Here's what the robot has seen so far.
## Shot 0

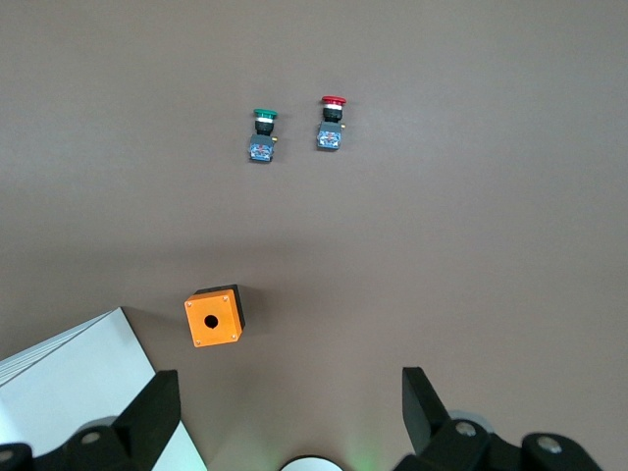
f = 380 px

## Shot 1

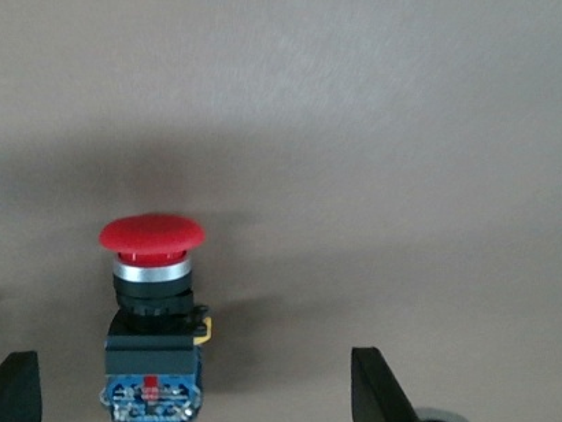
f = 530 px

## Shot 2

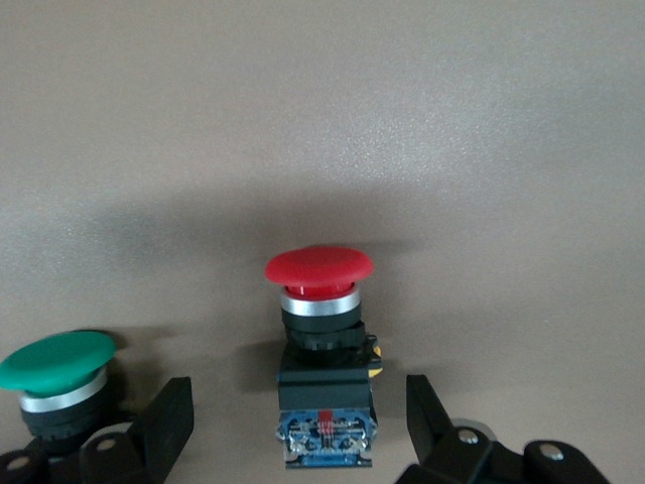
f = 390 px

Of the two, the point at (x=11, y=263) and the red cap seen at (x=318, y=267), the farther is the point at (x=11, y=263).
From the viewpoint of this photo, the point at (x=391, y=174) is 0.159 m away.
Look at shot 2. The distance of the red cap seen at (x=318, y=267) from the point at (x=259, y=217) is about 0.038 m.
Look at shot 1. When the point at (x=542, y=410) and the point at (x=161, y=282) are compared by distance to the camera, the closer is the point at (x=161, y=282).
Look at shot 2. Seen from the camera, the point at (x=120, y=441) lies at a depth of 0.107 m.
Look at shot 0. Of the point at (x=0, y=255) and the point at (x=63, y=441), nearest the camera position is the point at (x=63, y=441).
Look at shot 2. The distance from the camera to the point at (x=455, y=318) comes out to 0.167 m.
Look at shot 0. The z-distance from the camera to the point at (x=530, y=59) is 0.587 m.
